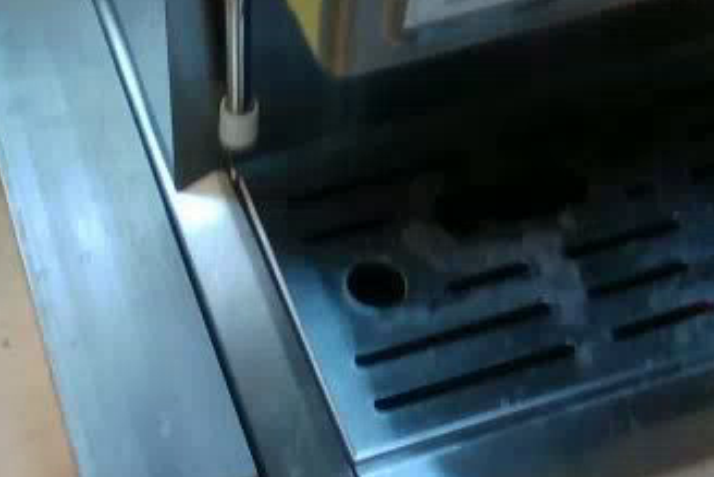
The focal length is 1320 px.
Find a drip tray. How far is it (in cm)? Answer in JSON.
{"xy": [530, 299], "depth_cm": 41.9}
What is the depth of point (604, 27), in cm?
45.9
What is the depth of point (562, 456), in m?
0.394
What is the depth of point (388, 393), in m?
0.399
